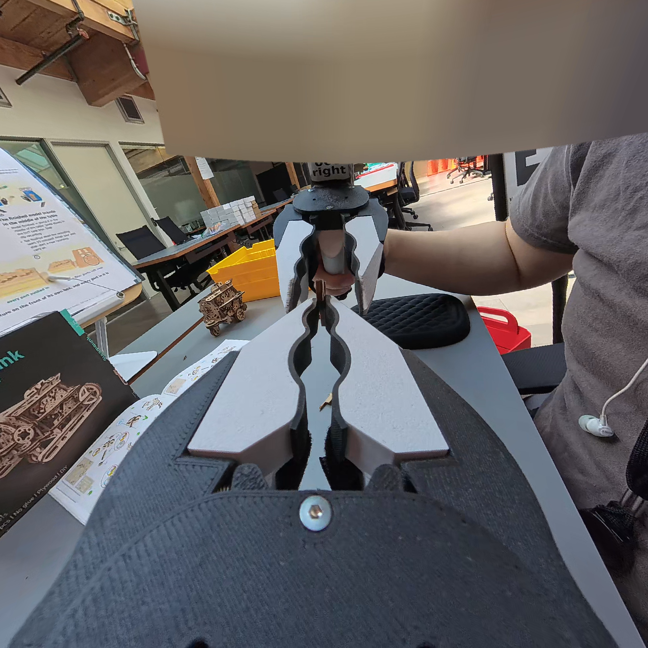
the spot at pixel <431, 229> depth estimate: 129.1 inches.
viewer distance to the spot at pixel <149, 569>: 1.7 inches.
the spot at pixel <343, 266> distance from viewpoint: 11.1 inches.
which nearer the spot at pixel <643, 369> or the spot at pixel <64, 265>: The spot at pixel <643, 369>.
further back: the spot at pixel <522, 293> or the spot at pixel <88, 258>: The spot at pixel <522, 293>.
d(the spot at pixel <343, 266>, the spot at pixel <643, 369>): 8.9 inches.
